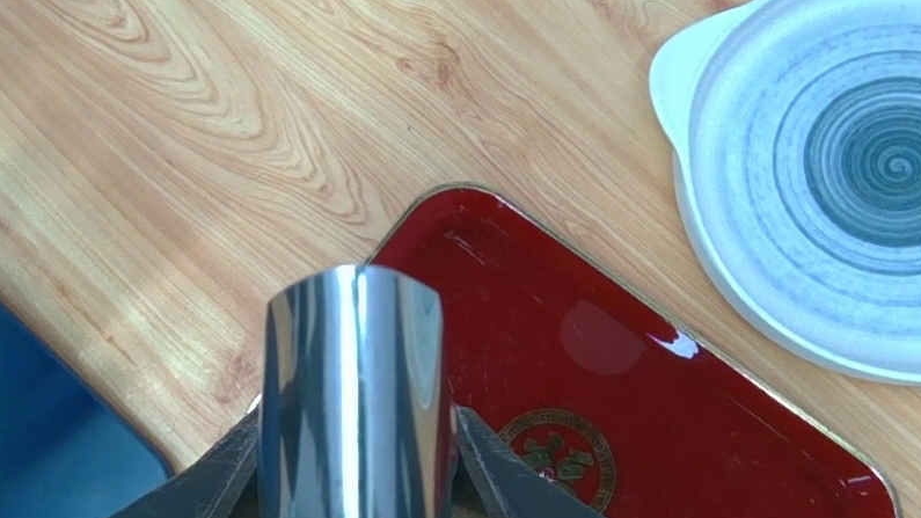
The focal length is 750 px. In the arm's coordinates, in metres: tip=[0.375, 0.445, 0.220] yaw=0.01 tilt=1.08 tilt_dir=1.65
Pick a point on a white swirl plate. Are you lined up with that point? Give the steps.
White swirl plate: pixel (907, 159)
Where the gripper would land if lowered straight down: (356, 423)
Offset right in the picture ≈ 0.213 m
Offset up in the picture ≈ 0.125 m
Picture right, in the arm's axes = (cos(yaw), sin(yaw)) = (cos(0.01), sin(0.01)) = (1.000, 0.010)
Picture up, in the arm's axes = (-sin(yaw), cos(yaw)) = (-0.010, 1.000)
Move = offset right × picture right + offset up × picture up = 0.213 × (1.000, 0.010) + 0.125 × (-0.010, 1.000) = (0.212, 0.127) m
New position = tip + move = (0.375, 0.445) + (0.212, 0.127) = (0.587, 0.572) m
Length of the move = √(0.212² + 0.127²) = 0.247 m
Lined up (within 0.02 m)? 0.247 ≥ 0.02, so no
